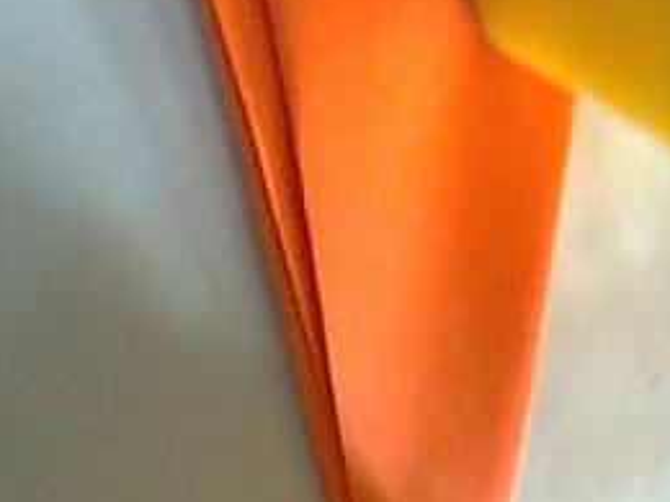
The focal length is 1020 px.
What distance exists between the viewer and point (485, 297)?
8.3 cm

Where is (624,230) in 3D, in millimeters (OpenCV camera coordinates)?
(27, -2, 91)

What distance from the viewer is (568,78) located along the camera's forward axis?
0.066 meters

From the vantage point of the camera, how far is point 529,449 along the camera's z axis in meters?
0.090

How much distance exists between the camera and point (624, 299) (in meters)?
0.092

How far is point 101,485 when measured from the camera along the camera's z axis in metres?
0.073

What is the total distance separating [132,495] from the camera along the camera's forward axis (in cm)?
7.4

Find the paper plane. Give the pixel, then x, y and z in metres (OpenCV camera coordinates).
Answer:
[403, 209], at (0.005, -0.003, 0.078)

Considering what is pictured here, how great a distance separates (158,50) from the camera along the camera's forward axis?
7.0 cm

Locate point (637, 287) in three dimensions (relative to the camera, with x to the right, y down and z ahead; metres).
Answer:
(0.029, 0.003, 0.093)

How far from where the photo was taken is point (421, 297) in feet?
0.262

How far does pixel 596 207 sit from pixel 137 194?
40mm

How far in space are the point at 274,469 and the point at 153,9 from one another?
3.4cm

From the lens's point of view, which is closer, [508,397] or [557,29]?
[557,29]

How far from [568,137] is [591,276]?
0.014 meters
